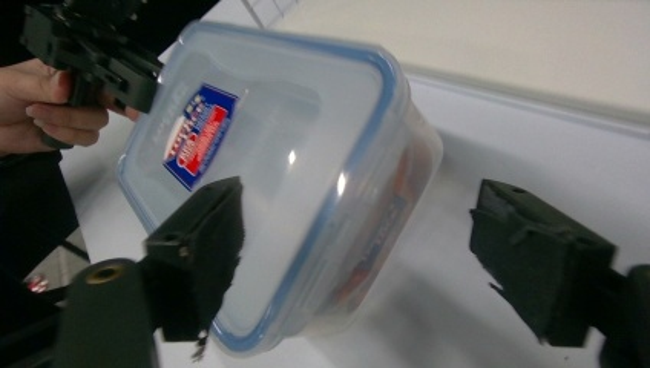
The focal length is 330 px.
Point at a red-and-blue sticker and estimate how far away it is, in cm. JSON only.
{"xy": [201, 126], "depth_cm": 19.2}
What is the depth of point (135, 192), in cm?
21.0
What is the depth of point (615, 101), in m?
0.156
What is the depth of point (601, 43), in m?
0.176
